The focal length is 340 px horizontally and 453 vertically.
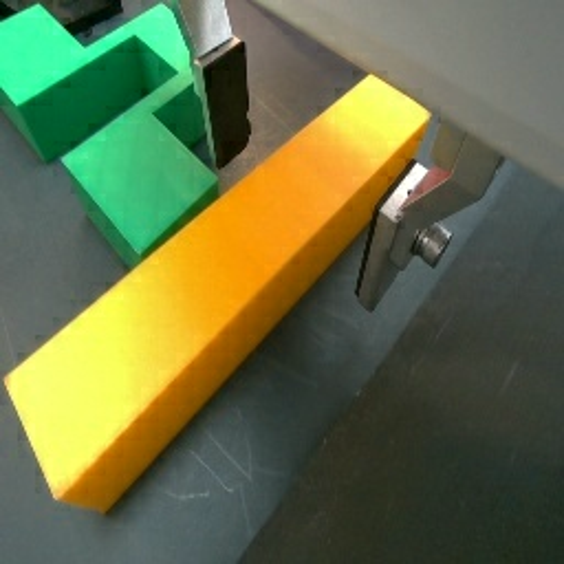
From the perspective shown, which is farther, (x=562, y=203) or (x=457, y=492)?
(x=562, y=203)

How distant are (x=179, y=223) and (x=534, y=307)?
14.1 centimetres

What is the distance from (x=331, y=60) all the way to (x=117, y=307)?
210 mm

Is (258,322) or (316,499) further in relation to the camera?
(258,322)

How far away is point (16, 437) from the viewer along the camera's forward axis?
137mm

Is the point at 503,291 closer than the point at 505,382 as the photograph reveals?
No

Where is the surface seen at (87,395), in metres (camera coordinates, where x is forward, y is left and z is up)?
(0.109, 0.060, -0.027)

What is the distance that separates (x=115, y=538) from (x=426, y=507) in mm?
108

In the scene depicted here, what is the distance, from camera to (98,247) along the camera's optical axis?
0.577 ft

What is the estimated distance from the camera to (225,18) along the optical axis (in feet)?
0.459

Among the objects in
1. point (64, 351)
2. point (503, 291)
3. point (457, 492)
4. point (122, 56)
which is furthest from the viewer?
point (122, 56)

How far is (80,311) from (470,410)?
0.164 m

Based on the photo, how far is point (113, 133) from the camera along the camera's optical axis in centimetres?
16.8

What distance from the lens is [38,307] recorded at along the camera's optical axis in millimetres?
161

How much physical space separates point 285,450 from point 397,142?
12.0 cm

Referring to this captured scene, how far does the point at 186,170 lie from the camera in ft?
0.525

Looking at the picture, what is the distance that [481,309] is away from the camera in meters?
0.137

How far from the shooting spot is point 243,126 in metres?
0.161

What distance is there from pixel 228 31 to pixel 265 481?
13.8 cm

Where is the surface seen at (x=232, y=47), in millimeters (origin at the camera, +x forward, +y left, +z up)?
(141, 18, 73)

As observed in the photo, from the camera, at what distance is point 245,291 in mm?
128

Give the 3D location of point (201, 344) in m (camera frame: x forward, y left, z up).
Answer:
(0.119, 0.026, -0.016)

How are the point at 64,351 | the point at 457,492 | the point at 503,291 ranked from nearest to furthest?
the point at 457,492 < the point at 64,351 < the point at 503,291
